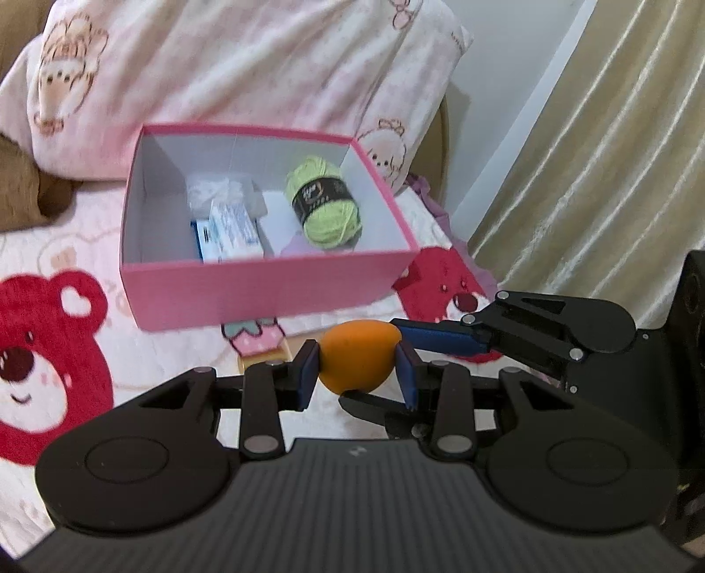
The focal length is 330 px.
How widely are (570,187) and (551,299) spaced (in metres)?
0.649

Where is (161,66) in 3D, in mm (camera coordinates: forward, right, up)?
(272, -222, 235)

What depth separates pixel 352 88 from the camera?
1.335 feet

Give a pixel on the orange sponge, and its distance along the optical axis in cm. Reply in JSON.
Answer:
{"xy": [359, 361], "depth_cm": 15.2}

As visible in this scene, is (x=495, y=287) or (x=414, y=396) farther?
(x=495, y=287)

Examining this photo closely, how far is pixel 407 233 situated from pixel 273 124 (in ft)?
0.767

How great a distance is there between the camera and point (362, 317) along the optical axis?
39.2cm

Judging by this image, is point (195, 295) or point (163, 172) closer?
point (195, 295)

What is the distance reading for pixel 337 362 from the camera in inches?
5.97

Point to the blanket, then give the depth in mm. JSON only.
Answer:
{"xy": [146, 352], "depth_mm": 261}

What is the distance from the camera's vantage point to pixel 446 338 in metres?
0.167

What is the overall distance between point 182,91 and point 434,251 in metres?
0.427

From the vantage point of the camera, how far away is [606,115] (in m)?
0.507

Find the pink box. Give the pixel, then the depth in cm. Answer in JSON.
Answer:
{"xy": [269, 287], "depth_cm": 28.6}

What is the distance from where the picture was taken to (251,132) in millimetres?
360

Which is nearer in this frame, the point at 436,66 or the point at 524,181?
the point at 436,66

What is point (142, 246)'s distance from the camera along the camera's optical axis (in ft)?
1.046

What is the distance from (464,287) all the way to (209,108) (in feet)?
1.433

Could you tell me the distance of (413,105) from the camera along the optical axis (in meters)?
0.464

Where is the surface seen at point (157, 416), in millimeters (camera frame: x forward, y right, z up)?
(61, -46, -34)
